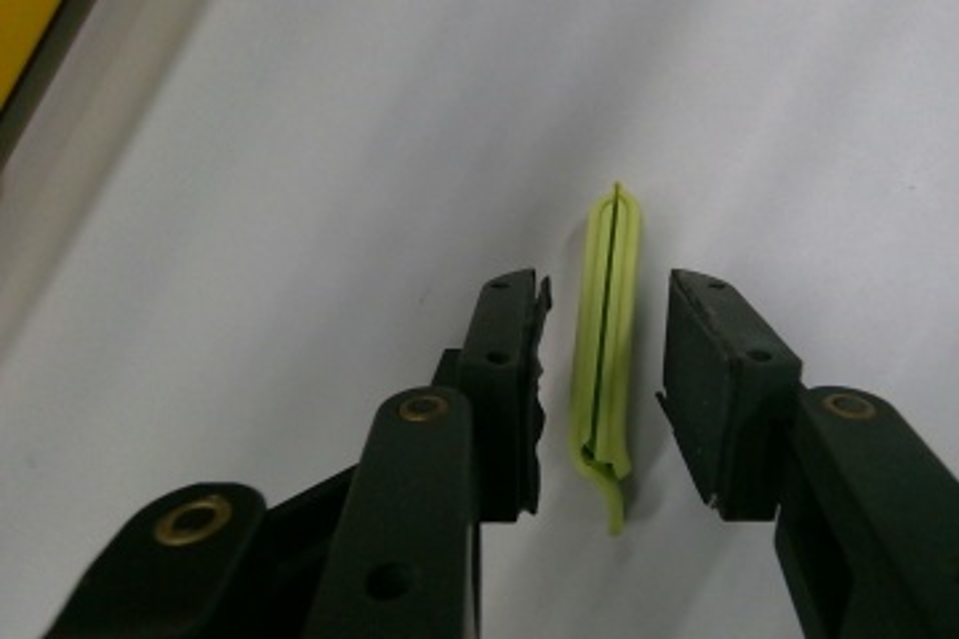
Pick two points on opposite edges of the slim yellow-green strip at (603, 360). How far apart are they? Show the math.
True size ≈ 6.0 cm
Edge pixels: (598, 485), (611, 189)
Size in the image = √((611 − 598)² + (485 − 189)²) = 296 px
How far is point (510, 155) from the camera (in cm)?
13.0
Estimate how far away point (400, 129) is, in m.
0.135
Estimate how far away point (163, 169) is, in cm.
14.5
